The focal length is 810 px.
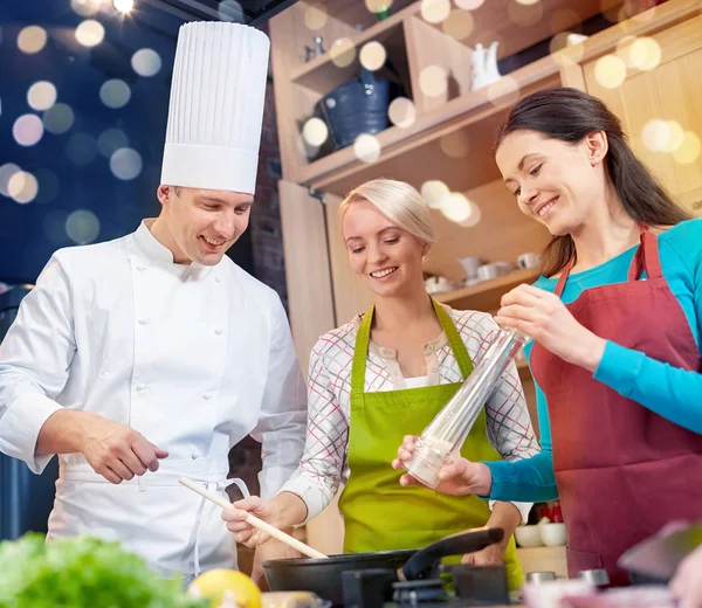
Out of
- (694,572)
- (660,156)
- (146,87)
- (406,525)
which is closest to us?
(694,572)

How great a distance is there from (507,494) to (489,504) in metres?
0.28

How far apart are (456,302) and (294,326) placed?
2.00 ft

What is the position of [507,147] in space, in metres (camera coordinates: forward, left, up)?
(1.46, -0.28, 0.28)

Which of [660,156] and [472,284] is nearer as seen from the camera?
[660,156]

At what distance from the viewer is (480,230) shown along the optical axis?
10.5ft

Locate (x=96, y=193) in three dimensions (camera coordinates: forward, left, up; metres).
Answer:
(3.18, 1.00, 0.43)

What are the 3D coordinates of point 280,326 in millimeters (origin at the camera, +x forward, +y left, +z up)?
(1979, 172, -56)

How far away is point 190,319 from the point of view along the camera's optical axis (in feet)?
5.97

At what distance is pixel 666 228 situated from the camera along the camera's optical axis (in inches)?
56.1

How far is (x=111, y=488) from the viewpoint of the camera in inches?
64.7

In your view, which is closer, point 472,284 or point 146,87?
point 472,284

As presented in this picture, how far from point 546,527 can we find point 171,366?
1474 mm

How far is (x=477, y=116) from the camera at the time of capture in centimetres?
274

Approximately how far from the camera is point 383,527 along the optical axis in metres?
1.62

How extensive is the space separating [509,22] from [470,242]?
2.73 ft

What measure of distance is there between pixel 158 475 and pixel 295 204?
1.67m

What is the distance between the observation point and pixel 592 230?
1.45 metres

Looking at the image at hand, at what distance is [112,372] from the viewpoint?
5.63 ft

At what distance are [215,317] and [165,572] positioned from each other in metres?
0.57

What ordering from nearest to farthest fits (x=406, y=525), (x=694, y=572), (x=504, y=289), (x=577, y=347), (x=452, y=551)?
1. (x=694, y=572)
2. (x=452, y=551)
3. (x=577, y=347)
4. (x=406, y=525)
5. (x=504, y=289)

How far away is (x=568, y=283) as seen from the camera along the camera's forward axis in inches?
58.1

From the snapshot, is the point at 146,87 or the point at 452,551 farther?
the point at 146,87
